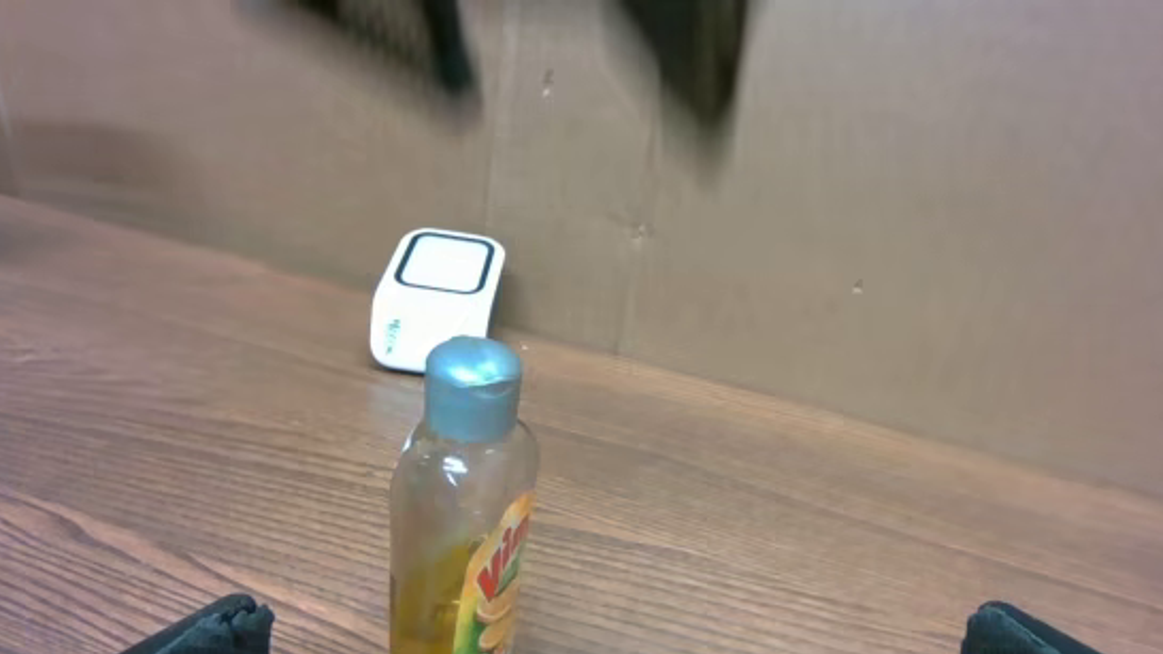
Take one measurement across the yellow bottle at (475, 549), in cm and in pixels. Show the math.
Physical span ~ 4.4 cm
Edges: (392, 540), (521, 554)
Apparent span = sqrt((521 - 392)**2 + (554 - 540)**2) = 130 px
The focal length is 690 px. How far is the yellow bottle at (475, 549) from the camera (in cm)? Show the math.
Depth = focal length * physical span / apparent span = 690 * 4.4 / 130 = 23.4 cm
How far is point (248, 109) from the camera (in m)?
0.680
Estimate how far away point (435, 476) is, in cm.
22.2
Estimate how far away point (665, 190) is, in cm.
59.4
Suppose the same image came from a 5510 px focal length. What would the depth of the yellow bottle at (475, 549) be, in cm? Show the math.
Depth = focal length * physical span / apparent span = 5510 * 4.4 / 130 = 186.5 cm
